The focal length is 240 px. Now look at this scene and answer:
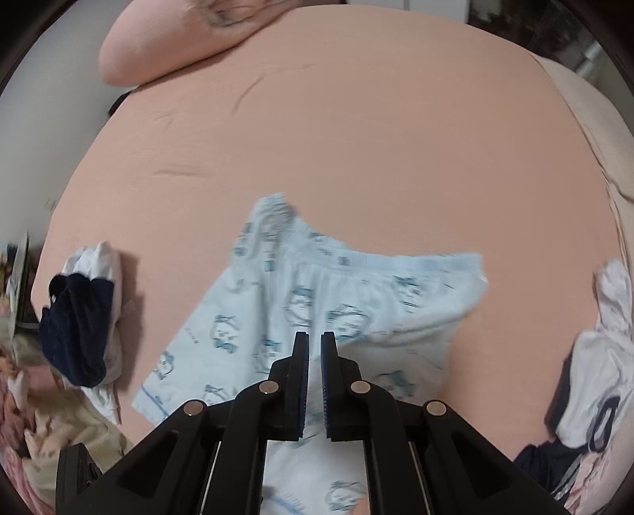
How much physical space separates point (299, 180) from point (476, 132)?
284 mm

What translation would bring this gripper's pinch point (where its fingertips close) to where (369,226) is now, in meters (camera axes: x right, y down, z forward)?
(0.053, -0.088, 0.115)

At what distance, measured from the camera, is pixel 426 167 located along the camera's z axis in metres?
0.258

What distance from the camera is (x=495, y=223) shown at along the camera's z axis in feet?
0.765

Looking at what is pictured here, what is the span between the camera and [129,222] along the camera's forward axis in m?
0.279

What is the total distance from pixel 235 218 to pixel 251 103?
8.91 inches

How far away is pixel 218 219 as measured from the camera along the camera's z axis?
25.8 centimetres

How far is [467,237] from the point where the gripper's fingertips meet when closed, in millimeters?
210

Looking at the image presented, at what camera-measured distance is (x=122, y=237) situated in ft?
0.903

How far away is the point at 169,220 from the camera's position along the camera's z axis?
26.8 cm

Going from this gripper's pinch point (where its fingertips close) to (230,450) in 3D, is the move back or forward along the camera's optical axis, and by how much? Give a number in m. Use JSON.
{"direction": "back", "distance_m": 0.081}

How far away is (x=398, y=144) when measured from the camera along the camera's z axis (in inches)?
10.63

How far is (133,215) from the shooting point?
281 millimetres

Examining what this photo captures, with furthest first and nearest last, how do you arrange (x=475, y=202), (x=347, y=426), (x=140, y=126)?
(x=140, y=126)
(x=475, y=202)
(x=347, y=426)

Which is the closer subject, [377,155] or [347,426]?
[347,426]

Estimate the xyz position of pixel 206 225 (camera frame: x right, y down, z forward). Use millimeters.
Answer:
(-125, -59, 257)

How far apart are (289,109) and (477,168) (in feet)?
0.914

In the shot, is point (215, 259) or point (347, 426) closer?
point (347, 426)

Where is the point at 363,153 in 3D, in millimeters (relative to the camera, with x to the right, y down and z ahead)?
(57, -151, 270)

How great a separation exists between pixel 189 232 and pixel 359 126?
256 millimetres

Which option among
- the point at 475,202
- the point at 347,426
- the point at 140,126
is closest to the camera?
the point at 347,426

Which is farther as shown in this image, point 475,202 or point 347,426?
point 475,202

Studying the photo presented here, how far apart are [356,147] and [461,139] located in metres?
0.160

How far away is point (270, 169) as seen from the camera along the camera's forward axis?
27.3cm

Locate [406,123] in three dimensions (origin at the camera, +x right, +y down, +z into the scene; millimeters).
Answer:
(126, -216, 280)

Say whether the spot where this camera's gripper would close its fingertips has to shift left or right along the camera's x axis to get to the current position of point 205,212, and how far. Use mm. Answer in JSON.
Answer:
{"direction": "left", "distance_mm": 132}

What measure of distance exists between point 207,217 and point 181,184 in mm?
84
